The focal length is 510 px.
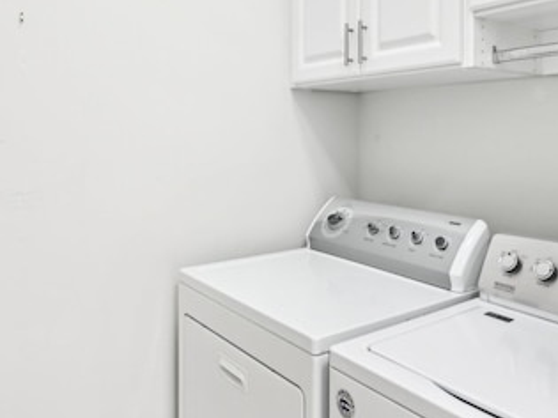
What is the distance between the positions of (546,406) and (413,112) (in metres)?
1.23

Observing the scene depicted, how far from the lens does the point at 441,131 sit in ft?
5.93

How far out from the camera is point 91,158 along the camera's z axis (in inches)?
61.2

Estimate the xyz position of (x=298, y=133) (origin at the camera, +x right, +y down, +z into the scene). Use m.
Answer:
(0.08, -0.30, 1.97)

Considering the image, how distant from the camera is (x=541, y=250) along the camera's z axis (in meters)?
1.30

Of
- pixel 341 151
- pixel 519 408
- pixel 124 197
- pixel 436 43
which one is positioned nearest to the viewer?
pixel 519 408

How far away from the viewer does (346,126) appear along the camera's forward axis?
212 cm

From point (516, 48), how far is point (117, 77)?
1.16 metres

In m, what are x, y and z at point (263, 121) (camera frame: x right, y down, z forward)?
(-0.06, -0.33, 1.87)

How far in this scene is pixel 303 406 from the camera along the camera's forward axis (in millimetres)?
1167

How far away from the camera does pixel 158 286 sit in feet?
5.63

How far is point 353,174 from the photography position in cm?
218

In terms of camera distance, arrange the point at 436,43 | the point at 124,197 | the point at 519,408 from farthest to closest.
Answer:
the point at 124,197 → the point at 436,43 → the point at 519,408

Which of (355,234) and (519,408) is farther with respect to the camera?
(355,234)

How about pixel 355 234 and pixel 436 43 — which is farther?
pixel 355 234

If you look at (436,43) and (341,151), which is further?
(341,151)

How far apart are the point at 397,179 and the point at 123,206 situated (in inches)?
40.5

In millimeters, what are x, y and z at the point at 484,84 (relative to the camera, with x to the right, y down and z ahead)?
(679, -415, 1652)

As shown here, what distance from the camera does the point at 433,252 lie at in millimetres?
1513

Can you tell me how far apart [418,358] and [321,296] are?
397mm

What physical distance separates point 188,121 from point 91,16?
442mm

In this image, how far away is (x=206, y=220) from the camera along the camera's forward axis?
5.88 feet

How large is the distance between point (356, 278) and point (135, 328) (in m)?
0.71
